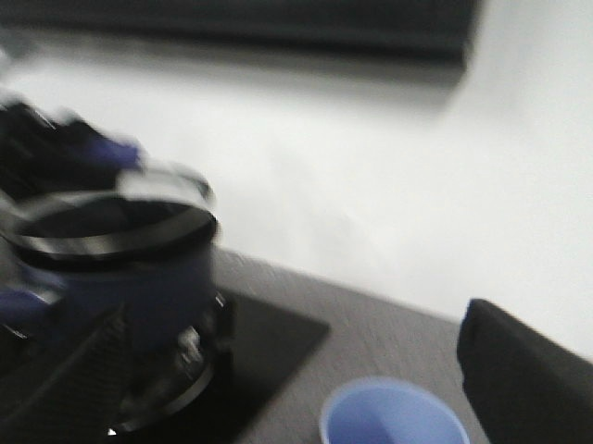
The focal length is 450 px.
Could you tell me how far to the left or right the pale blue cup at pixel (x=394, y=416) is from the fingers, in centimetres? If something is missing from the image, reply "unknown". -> right: 6.3 centimetres
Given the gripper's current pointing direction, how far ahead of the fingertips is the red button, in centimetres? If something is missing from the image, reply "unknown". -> unknown
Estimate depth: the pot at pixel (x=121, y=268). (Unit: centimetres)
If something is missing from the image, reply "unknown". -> 33.2 centimetres
